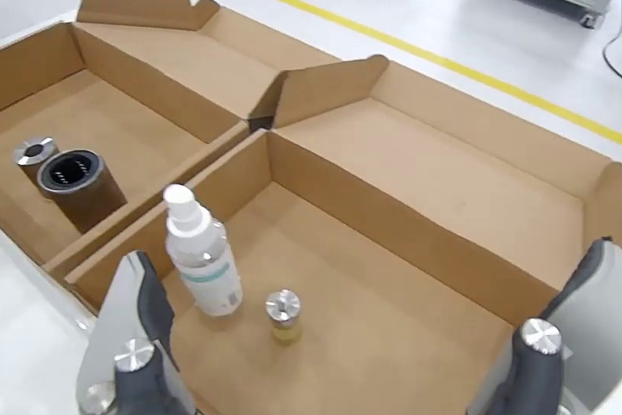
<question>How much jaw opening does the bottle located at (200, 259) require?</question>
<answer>I'd say 3.8 centimetres.</answer>
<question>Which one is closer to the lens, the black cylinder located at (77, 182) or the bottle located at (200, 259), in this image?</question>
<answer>It's the bottle.</answer>
